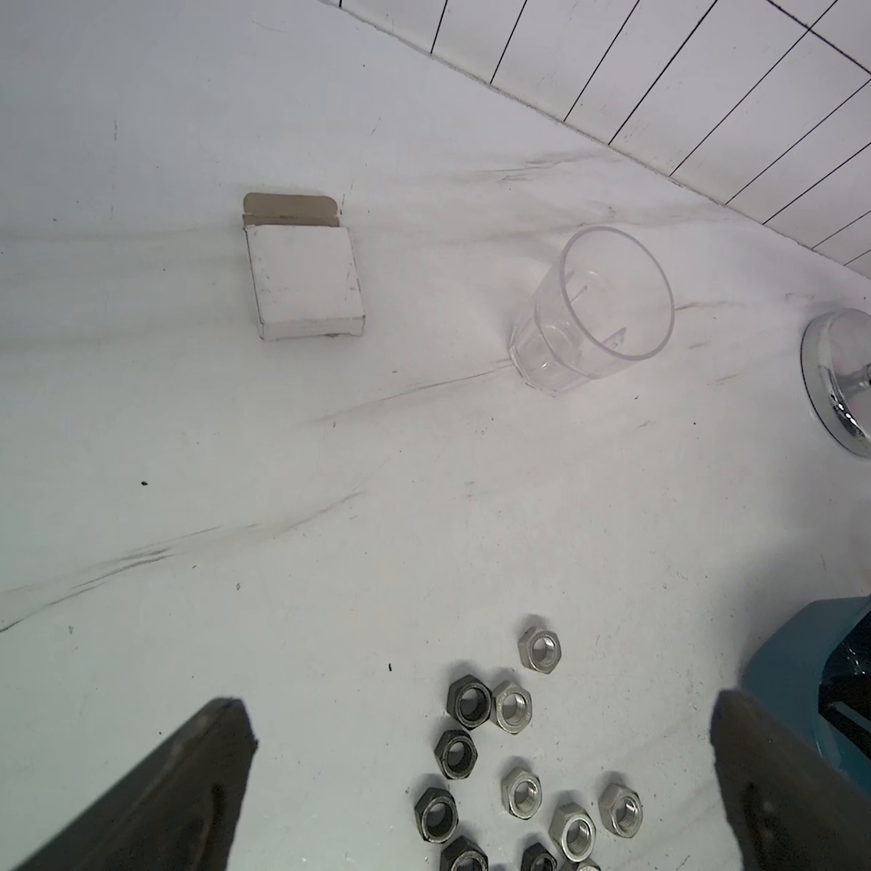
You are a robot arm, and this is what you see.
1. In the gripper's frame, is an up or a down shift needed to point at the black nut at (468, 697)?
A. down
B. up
A
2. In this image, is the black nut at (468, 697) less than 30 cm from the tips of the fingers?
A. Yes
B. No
A
